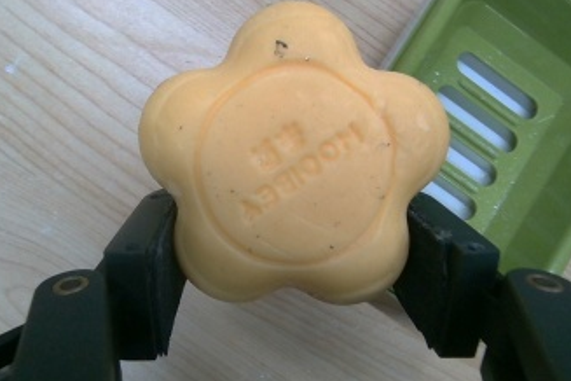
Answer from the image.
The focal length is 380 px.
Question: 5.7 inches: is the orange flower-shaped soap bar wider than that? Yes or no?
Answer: No

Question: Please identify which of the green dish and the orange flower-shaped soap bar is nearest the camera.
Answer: The orange flower-shaped soap bar

